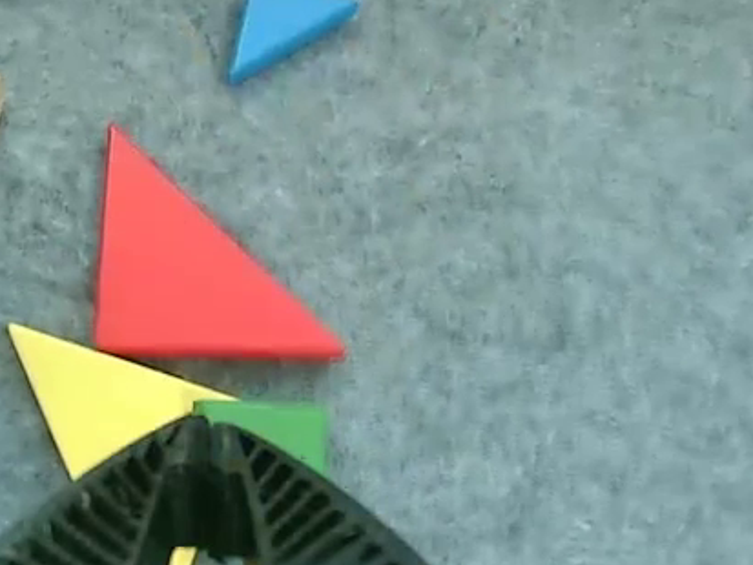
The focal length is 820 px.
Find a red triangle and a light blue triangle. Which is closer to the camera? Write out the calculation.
Red triangle: at (183, 292), depth: about 22.2 cm
Light blue triangle: at (288, 15), depth: about 25.0 cm
Compare the depths: 22.2 < 25.0
Closer to the camera: red triangle
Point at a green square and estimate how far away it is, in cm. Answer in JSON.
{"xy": [288, 425], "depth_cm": 21.0}
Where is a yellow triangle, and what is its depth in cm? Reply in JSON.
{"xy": [103, 401], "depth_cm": 21.5}
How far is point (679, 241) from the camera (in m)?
0.241
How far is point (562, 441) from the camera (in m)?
0.223
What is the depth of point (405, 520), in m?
0.217
